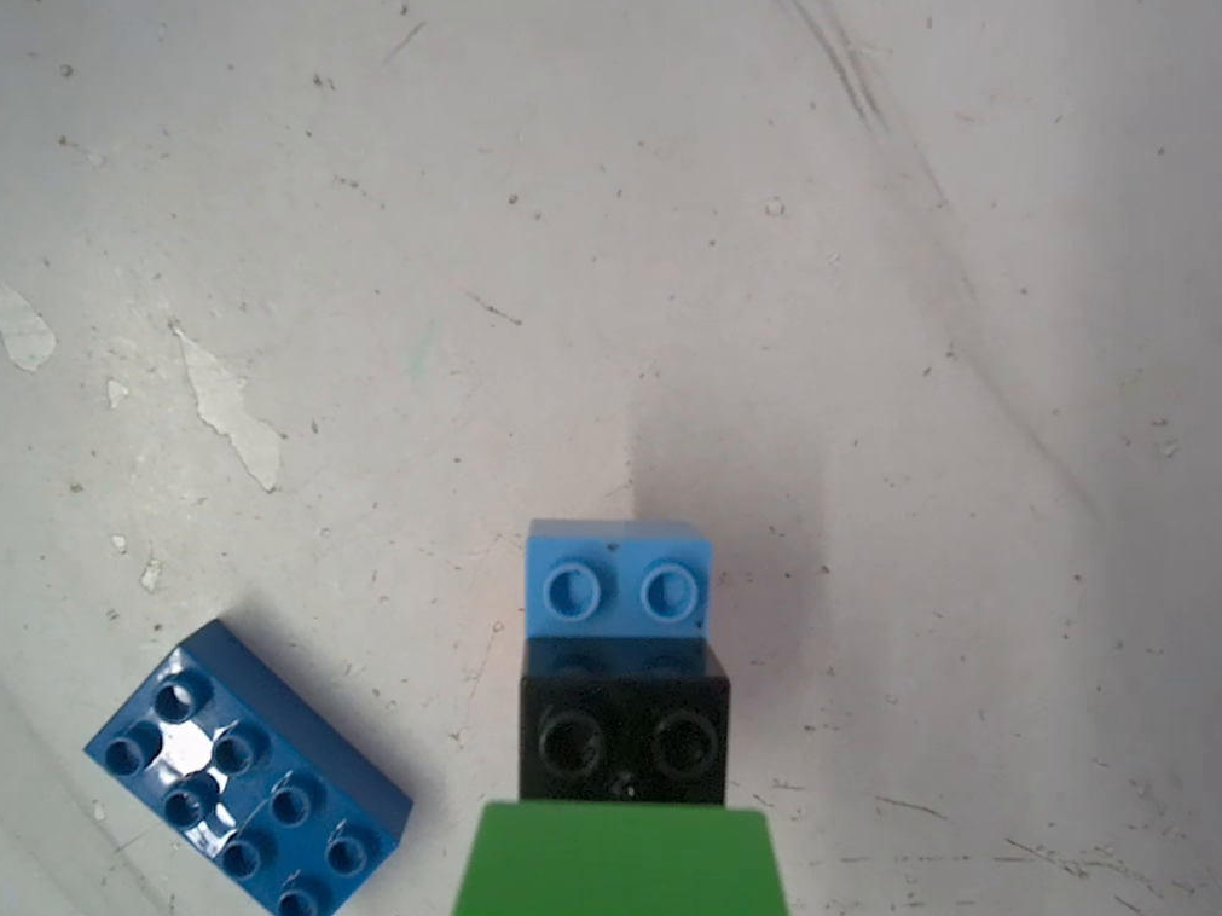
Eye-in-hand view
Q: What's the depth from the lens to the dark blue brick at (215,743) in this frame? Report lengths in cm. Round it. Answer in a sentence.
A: The dark blue brick at (215,743) appears at a camera distance of 17 centimeters.
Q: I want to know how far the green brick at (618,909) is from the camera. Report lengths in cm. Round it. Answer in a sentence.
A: The green brick at (618,909) is at a depth of 7 centimeters.
